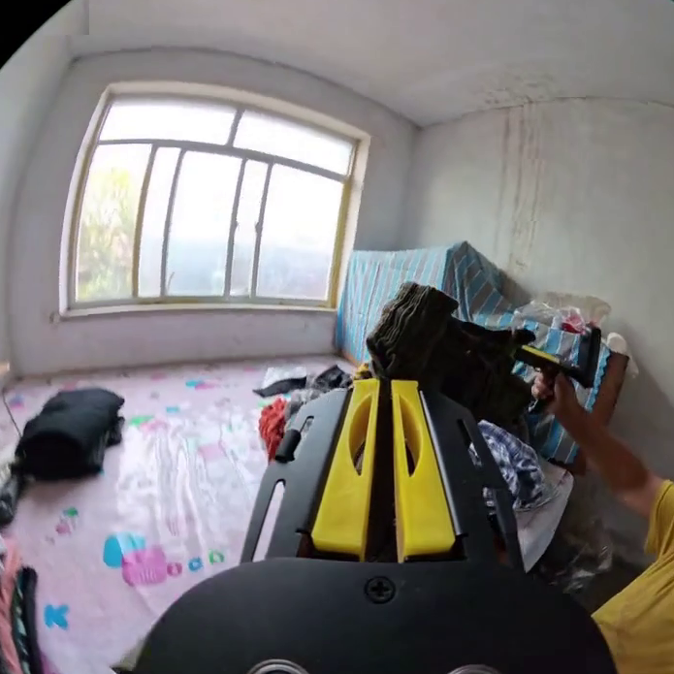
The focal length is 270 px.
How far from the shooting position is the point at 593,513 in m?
0.933

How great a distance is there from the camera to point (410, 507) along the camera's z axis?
6.2 centimetres

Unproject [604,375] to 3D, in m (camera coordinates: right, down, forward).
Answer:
(1.238, 0.124, 0.876)

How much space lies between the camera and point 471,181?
221.8 centimetres

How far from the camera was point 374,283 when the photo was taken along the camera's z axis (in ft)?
7.372

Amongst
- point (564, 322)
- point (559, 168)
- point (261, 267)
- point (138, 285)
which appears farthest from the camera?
point (261, 267)

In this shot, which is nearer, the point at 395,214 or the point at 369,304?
the point at 369,304

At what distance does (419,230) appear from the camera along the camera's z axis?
2.811 meters

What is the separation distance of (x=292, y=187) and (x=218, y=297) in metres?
1.261

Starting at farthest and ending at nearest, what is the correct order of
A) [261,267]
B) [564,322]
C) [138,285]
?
[261,267] > [138,285] > [564,322]

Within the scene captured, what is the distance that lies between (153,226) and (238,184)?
0.819 m

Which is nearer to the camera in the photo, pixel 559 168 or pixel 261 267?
pixel 559 168

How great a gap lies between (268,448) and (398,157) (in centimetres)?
316.8

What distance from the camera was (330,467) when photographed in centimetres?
7.7

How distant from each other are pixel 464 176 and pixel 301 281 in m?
1.935

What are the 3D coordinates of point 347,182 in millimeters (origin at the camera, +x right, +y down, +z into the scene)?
(76, -1671, 2763)

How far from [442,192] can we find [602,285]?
1.782 m

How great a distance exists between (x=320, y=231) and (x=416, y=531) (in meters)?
2.963

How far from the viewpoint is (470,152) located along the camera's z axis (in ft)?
7.196

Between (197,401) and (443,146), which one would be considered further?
(443,146)

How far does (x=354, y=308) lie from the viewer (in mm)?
2507

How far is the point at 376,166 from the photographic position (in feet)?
8.755

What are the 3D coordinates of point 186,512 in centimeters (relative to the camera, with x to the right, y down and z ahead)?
(-50.3, 52.9, 68.9)
